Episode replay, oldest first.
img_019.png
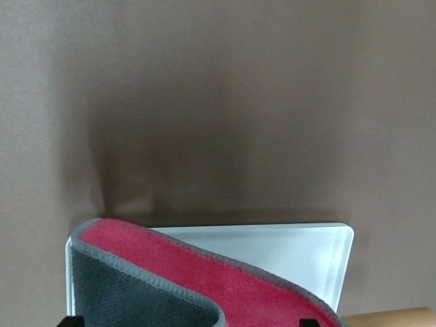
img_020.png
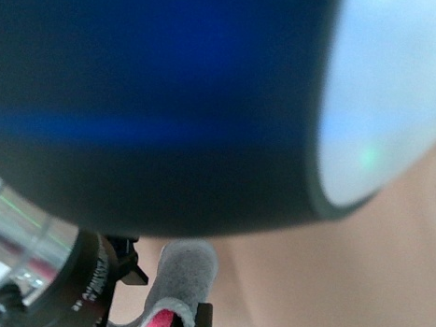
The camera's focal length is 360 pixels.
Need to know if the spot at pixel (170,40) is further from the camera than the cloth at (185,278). no
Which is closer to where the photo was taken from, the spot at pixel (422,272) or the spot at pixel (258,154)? spot at pixel (258,154)
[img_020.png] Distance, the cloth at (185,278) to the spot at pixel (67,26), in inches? 4.6
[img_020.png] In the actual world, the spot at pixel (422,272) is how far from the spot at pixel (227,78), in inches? 21.2
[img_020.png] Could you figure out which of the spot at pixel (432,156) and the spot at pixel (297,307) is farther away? spot at pixel (432,156)
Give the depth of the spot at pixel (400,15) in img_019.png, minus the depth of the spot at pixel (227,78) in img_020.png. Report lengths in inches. 6.7
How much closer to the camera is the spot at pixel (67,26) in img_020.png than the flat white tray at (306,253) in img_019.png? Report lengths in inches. 8.1
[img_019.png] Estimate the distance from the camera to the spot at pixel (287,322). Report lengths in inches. 7.7
